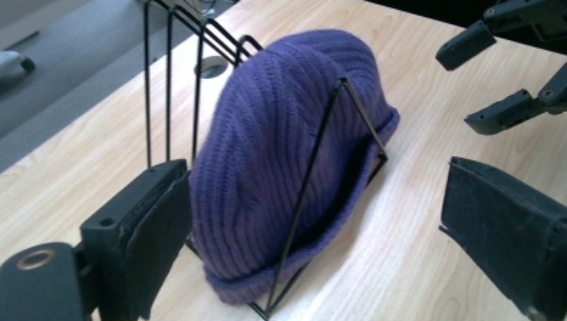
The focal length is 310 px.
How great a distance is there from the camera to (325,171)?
22.1cm

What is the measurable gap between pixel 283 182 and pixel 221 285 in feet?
0.299

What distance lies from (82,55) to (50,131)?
475 millimetres

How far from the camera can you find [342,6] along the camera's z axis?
19.18 inches

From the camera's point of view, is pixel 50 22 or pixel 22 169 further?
pixel 50 22

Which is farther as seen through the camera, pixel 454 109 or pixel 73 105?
pixel 73 105

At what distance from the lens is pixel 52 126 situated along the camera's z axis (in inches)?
49.03

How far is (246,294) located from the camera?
0.763 ft

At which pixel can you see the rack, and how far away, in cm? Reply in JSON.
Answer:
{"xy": [307, 179], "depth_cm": 16.9}

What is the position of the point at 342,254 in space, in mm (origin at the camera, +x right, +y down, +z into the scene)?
(52, 83, 274)

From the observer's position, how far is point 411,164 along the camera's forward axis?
0.316 meters

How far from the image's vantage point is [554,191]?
28.5 centimetres

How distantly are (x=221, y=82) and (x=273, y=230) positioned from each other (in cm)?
27.1

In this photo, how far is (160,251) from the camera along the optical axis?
0.254 ft

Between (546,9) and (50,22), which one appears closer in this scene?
(546,9)

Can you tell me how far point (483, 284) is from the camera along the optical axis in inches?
9.79

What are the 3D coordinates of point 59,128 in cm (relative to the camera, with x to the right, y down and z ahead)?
(-89.6, -12.9, 123.9)

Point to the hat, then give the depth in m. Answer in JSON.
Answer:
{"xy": [282, 149], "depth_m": 0.167}

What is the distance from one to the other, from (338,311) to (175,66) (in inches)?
14.95
